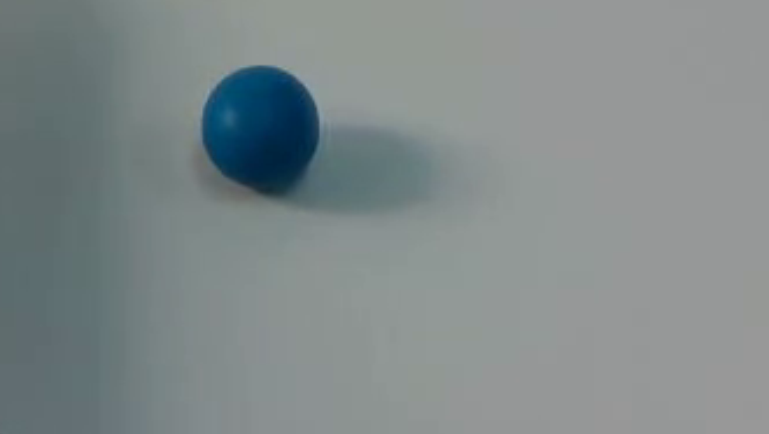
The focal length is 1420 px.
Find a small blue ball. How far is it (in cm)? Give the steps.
Position in the image: (259, 122)
Opposite edges: (235, 183), (285, 70)
Span in pixels = sqrt((285 - 235)^2 + (183 - 70)^2) = 124 px
Real span: about 4.3 cm
Depth = focal length * real span / span in pixels = 1420 * 4.3 / 124 = 49.2 cm
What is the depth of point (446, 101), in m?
0.547
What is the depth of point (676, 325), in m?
0.474
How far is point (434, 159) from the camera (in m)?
0.527
